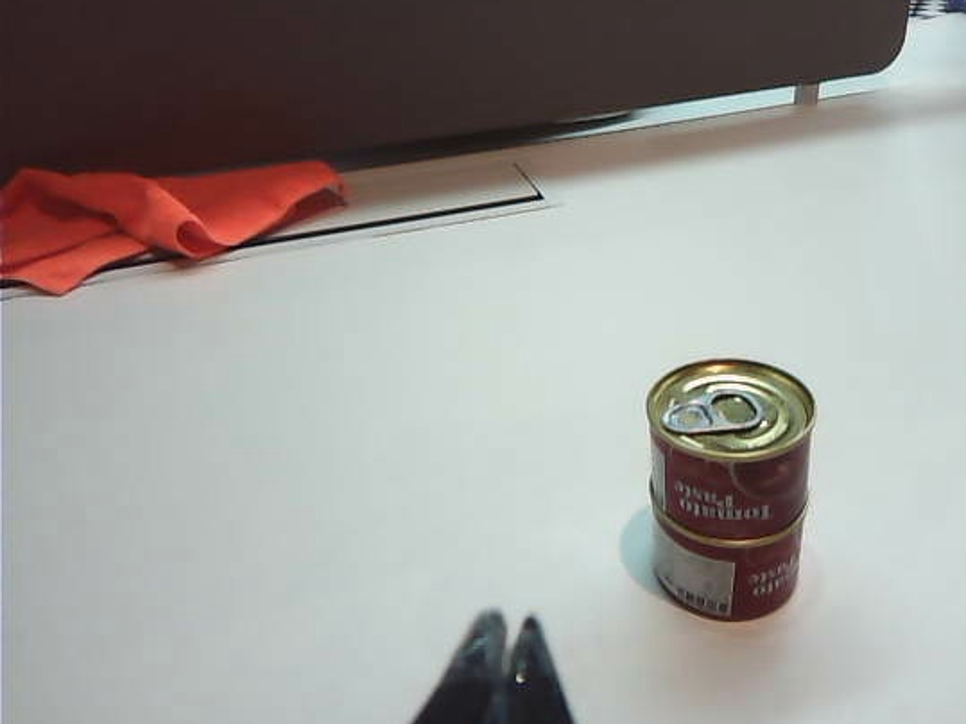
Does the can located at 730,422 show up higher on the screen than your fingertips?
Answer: Yes.
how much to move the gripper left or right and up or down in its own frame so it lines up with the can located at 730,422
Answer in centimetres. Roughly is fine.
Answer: You'd move 5 centimetres to the right and 7 centimetres down.
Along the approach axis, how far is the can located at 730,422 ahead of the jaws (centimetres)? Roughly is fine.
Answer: 14 centimetres.
